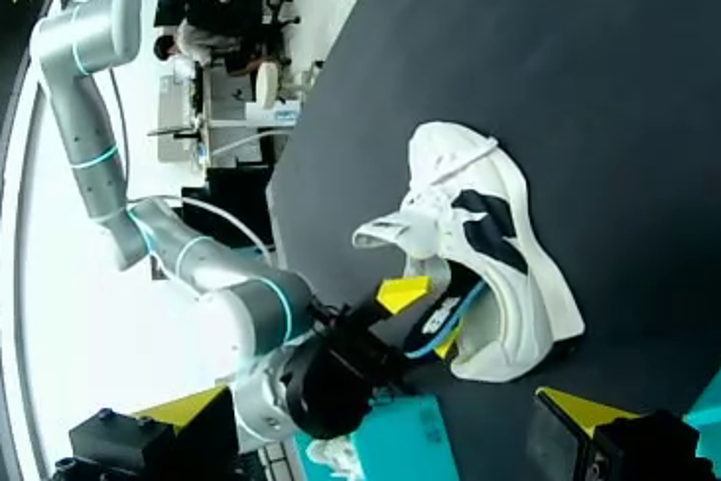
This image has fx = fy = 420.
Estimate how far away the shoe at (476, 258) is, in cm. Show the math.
Actual span ≈ 21.9 cm
Opposite edges: (409, 172), (549, 351)
Span in pixels = √((549 − 409)² + (351 − 172)²) = 227 px
Distance from the camera = focal length × actual span ÷ span in pixels = 420 × 21.9 ÷ 227 = 40.5 cm
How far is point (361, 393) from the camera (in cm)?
35.5
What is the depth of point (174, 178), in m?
3.311
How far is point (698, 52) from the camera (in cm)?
22.0
